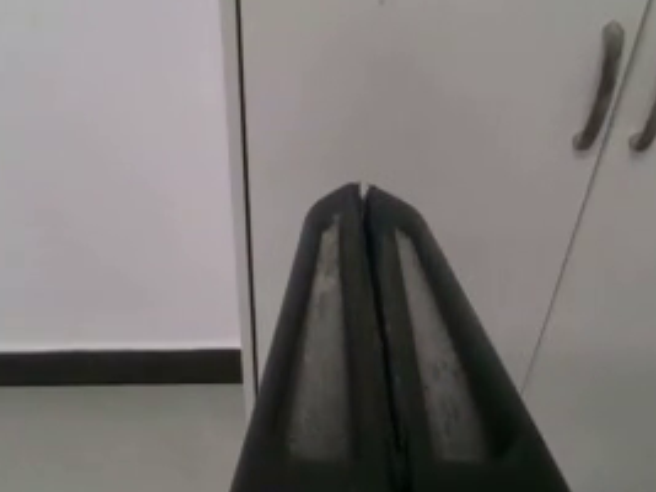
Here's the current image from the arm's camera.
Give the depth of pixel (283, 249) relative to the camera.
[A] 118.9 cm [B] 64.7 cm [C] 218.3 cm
B
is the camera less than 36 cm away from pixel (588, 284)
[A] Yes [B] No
B
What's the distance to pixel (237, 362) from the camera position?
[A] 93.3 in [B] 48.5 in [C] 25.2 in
B
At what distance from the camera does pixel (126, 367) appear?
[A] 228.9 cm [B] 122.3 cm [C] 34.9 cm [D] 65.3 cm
B
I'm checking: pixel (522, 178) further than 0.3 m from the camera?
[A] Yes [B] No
A
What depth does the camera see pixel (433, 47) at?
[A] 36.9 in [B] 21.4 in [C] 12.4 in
B
